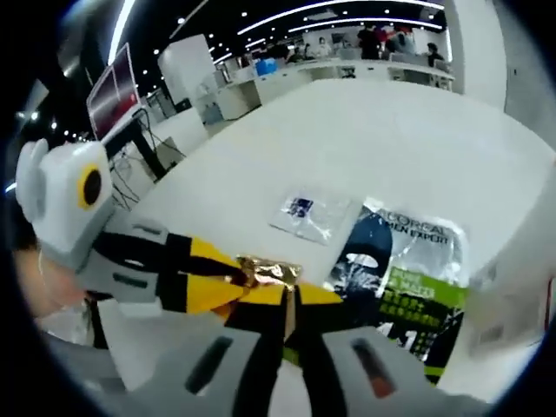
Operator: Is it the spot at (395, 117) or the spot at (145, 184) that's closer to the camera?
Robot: The spot at (395, 117)
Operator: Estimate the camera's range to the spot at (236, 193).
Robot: 23.6 cm
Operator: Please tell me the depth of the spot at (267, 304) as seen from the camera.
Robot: 7.8 cm
